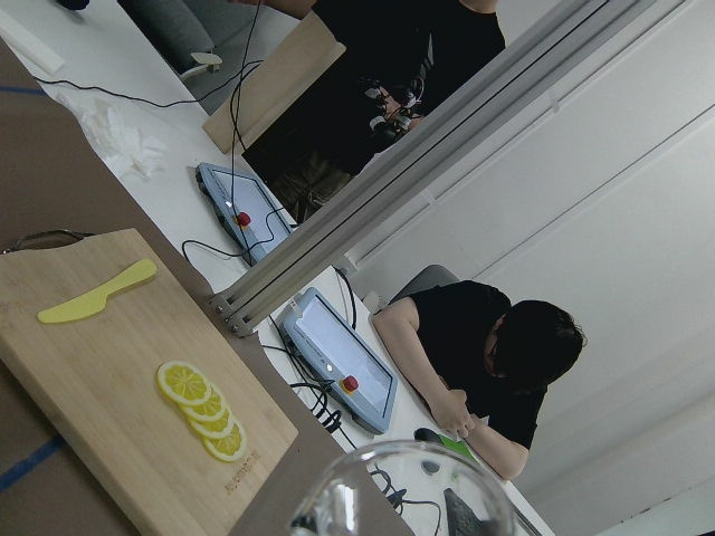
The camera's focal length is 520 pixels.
What's the camera depth reading for the surface at (108,343)?
1. 0.1 metres
2. 0.5 metres
3. 0.2 metres
4. 0.3 metres
Answer: 2.
Camera distance of the surface at (494,114)?
1. 1.0 metres
2. 0.6 metres
Answer: 2.
Give me the depth of the surface at (332,338).
1. 1.8 metres
2. 1.1 metres
3. 0.6 metres
Answer: 2.
Is the surface at (697,280) less than 1 metre from the camera?
1. Yes
2. No
Answer: 2.
Is the surface at (617,77) less than 5 metres from the camera?
1. Yes
2. No
Answer: 1.
What distance separates the surface at (676,314) from the camera?
1. 2.4 metres
2. 0.4 metres
3. 1.3 metres
4. 0.7 metres
Answer: 1.
If I'm looking through this camera, how far away is the surface at (528,242)?
1. 2.5 metres
2. 3.5 metres
Answer: 1.
What is the direct line distance between the surface at (494,114) and the surface at (108,343)?
1. 0.5 metres
2. 0.3 metres
Answer: 1.
